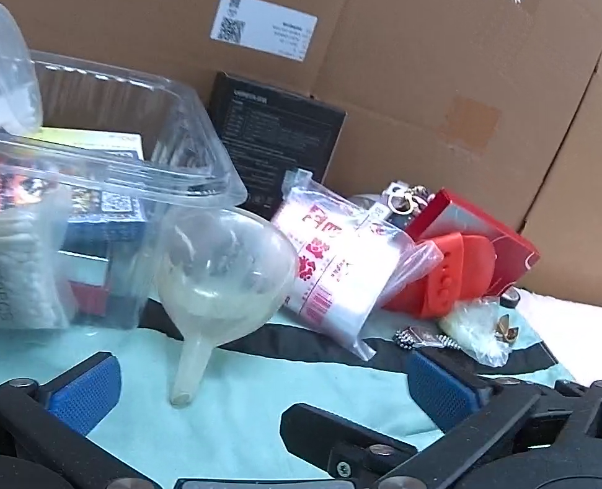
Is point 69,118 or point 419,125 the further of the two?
point 419,125

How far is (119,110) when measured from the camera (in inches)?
12.99

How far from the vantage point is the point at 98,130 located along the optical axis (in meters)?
0.331

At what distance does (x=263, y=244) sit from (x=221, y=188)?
90 millimetres

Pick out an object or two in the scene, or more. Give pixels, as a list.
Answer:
- clear funnel [222,270]
- clear plastic tub [185,170]

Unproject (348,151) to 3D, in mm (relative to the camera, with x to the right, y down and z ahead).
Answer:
(46, -89, 436)

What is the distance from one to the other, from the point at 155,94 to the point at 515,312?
0.431m

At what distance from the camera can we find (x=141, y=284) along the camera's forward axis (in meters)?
0.243

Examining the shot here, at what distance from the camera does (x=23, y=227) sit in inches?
6.95

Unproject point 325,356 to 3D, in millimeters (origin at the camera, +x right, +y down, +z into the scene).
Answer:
(18, 77, 314)

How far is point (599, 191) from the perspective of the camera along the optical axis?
0.578m

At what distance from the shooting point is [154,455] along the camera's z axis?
0.193 meters

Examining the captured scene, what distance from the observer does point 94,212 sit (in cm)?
20.8

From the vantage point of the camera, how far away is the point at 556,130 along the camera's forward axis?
0.503 meters

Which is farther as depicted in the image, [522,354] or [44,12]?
[522,354]

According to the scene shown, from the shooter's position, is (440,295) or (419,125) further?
(419,125)

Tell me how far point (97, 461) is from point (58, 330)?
0.642 ft

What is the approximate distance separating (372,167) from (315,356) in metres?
0.218
